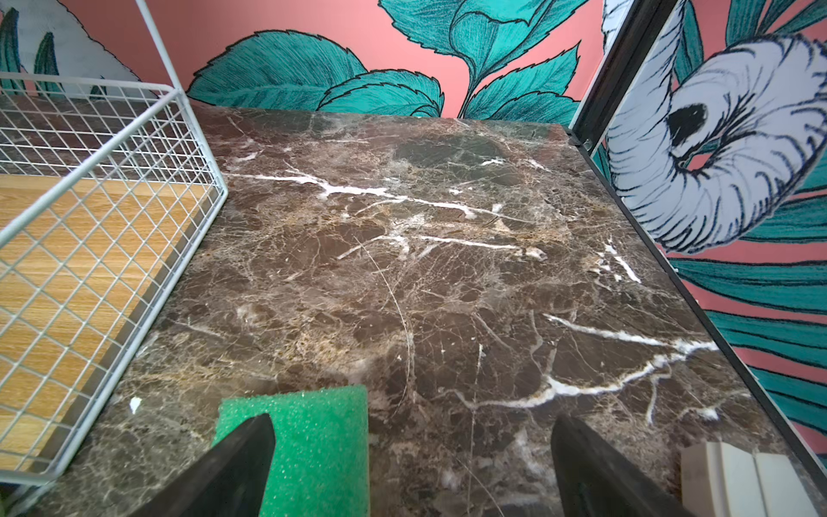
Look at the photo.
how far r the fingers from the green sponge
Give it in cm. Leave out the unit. 6.2
